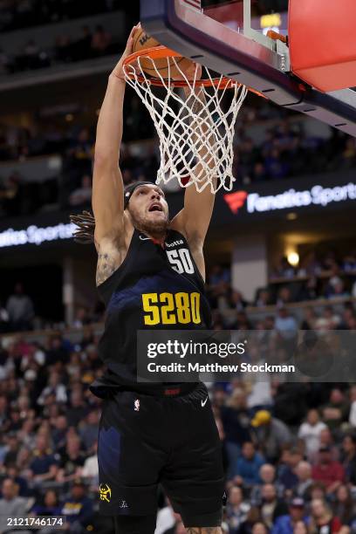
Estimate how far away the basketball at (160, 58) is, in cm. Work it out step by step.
Opposite edges: (134, 36), (193, 75)
True size: about 36.1 cm
Size in the image = sqrt((193 - 134)^2 + (75 - 36)^2) = 71 px
Focal length: about 1010 px
Depth = focal length * true size / size in the image = 1010 * 36.1 / 71 = 513.5 cm
